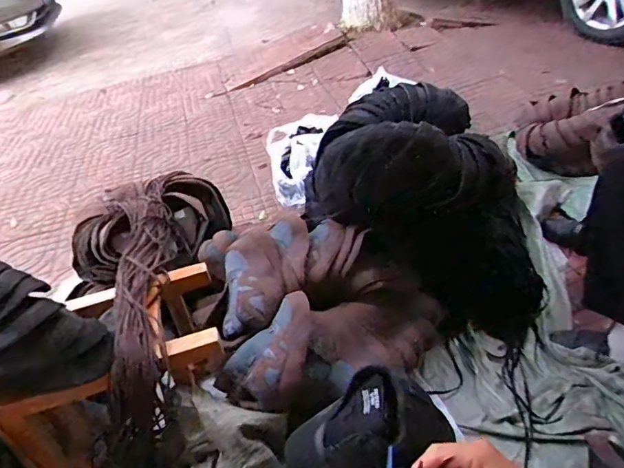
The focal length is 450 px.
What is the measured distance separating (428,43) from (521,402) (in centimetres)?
193.0

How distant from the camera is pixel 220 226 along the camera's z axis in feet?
3.795

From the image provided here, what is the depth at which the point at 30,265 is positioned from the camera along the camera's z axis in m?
1.563

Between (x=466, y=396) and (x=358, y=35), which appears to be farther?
(x=358, y=35)

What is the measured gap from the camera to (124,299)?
32.40 inches

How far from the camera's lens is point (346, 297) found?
93.3 centimetres

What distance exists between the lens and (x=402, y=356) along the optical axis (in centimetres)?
92.2

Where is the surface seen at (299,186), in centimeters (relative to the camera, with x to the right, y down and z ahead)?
(-3.9, -14.8, 140.6)

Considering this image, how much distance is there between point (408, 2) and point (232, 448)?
240.7 centimetres

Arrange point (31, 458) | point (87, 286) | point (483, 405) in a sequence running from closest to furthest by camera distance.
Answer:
1. point (31, 458)
2. point (483, 405)
3. point (87, 286)

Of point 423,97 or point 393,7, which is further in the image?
point 393,7

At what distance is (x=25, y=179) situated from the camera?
6.370 ft

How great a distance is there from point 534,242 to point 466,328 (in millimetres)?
297

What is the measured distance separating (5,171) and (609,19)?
2.676 meters

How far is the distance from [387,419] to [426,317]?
1.723 ft

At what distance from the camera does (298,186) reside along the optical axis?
1410 millimetres

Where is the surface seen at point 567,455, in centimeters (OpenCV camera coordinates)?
(46.1, 40.0, 81.3)

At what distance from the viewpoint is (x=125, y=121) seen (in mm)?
2352

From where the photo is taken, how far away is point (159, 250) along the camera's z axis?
0.978 meters

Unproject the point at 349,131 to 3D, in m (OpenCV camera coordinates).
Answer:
(0.081, -0.219, 0.967)

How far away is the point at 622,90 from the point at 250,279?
3.963ft

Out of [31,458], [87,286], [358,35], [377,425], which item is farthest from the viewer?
[358,35]

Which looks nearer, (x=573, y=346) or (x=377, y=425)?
(x=377, y=425)
